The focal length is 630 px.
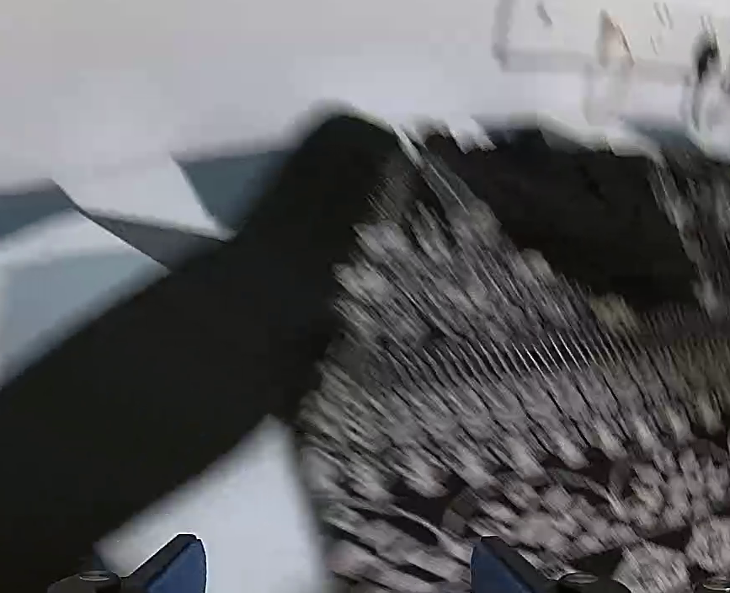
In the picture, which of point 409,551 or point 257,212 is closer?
point 409,551

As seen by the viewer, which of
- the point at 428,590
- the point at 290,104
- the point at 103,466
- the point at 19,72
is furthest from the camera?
the point at 290,104

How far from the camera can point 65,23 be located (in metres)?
0.385

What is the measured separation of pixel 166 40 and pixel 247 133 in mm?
105

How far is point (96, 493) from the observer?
23.5 centimetres

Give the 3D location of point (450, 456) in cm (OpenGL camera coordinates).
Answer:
(3.7, -6.8, -26.1)

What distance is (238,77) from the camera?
46.5 cm

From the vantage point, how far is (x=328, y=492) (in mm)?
244

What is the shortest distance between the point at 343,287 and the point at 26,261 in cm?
21.1

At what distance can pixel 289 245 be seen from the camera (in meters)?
0.373

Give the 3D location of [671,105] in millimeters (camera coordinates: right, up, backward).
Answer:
(352, 233, -647)

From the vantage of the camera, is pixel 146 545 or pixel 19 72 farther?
pixel 19 72

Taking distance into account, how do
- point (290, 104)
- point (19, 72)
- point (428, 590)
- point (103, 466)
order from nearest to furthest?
point (428, 590) → point (103, 466) → point (19, 72) → point (290, 104)

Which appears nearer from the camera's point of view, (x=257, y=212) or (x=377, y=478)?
(x=377, y=478)

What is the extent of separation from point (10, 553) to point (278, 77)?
1.292 feet

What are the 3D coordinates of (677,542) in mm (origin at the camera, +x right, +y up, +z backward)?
(135, -100, -230)

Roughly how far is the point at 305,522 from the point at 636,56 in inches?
23.08

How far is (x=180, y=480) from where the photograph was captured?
24.6 centimetres

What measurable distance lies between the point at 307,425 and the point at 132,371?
0.094 meters

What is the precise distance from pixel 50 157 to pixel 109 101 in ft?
0.207

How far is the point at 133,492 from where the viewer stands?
0.780 ft

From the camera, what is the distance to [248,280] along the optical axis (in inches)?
13.94

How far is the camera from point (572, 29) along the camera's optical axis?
1.787 feet
